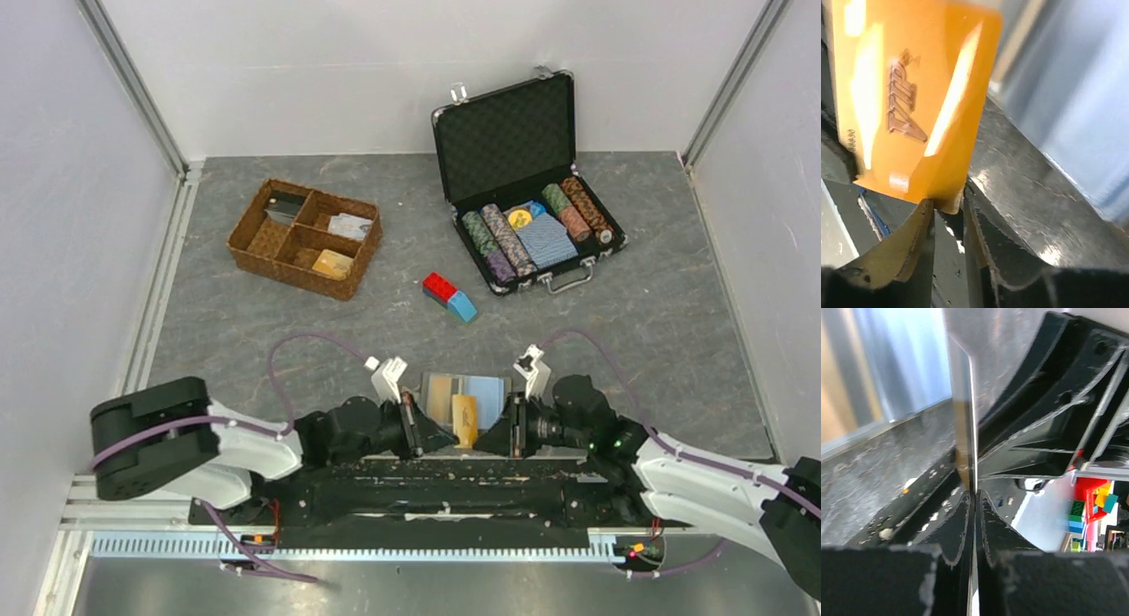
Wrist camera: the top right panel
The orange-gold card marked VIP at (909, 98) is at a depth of 11.7 cm.
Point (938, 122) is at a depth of 12.1 cm.
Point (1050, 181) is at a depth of 14.8 cm.
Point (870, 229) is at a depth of 27.2 cm.
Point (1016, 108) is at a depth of 15.2 cm.
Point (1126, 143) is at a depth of 11.4 cm.
